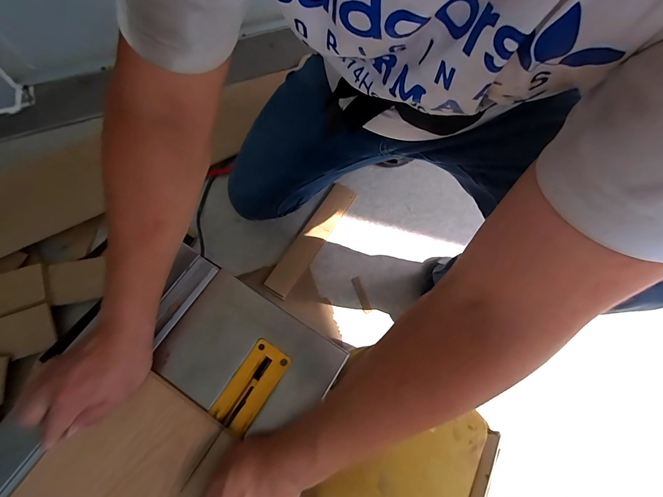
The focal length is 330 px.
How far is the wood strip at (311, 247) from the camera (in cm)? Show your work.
Edge pixels: (349, 188), (272, 292)
Physical span: about 30.2 cm
Span in the image = sqrt((349 - 272)^2 + (292 - 188)^2) = 129 px
Depth = focal length * physical span / span in the image = 330 * 30.2 / 129 = 77.3 cm
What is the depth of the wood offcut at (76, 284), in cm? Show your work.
Edge pixels: (48, 286), (104, 277)
Physical span: about 11.9 cm
Span in the image = sqrt((104 - 48)^2 + (286 - 277)^2) = 57 px
Depth = focal length * physical span / span in the image = 330 * 11.9 / 57 = 68.9 cm
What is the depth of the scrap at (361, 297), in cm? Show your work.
Edge pixels: (354, 277), (368, 313)
Physical span: about 8.5 cm
Span in the image = sqrt((368 - 354)^2 + (313 - 277)^2) = 39 px
Depth = focal length * physical span / span in the image = 330 * 8.5 / 39 = 71.9 cm
